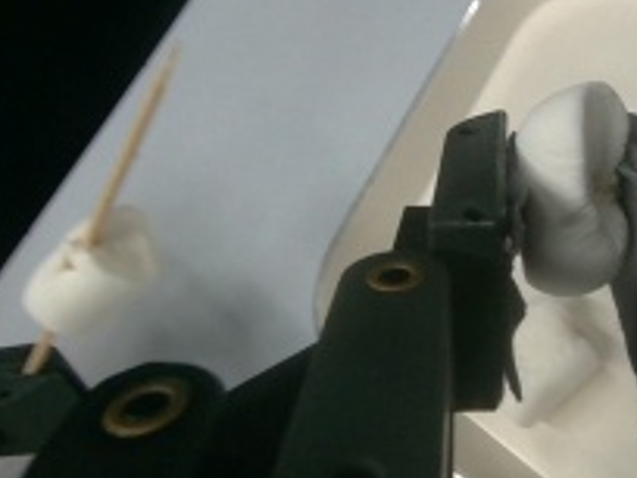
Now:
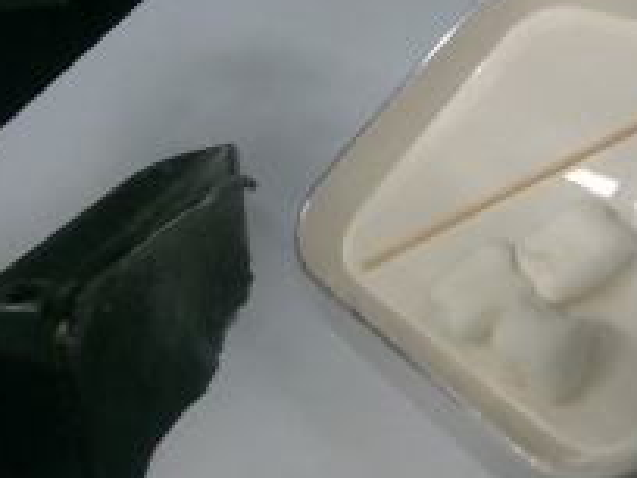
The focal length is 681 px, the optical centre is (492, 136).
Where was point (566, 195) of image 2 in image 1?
hidden
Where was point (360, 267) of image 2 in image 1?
hidden
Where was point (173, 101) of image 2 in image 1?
[195, 158]
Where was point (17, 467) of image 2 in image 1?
on the gripper
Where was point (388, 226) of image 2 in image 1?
hidden
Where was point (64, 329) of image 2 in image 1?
on the gripper
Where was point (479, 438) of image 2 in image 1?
out of view
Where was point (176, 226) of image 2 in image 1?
on the gripper
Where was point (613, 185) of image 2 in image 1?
out of view
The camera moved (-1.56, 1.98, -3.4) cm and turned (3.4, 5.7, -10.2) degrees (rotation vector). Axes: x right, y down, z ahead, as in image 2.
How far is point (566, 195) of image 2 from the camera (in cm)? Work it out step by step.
Same point in image 1: hidden, so can't triangulate
Depth ~ 21.9 cm
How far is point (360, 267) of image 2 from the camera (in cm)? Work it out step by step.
Same point in image 1: hidden, so can't triangulate
Depth ~ 23.6 cm
